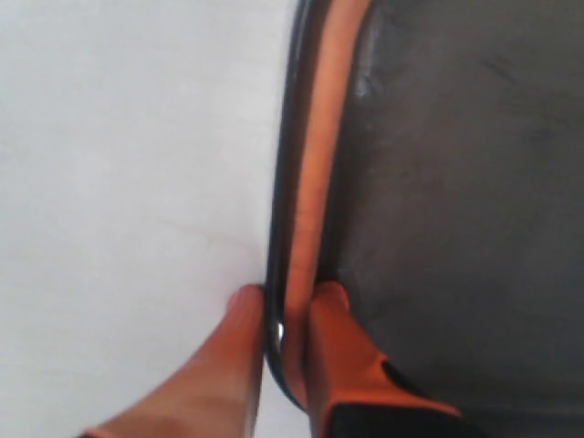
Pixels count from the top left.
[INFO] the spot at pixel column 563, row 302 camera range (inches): 5
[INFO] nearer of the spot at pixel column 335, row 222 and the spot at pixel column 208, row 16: spot at pixel column 208, row 16
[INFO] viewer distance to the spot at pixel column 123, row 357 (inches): 5
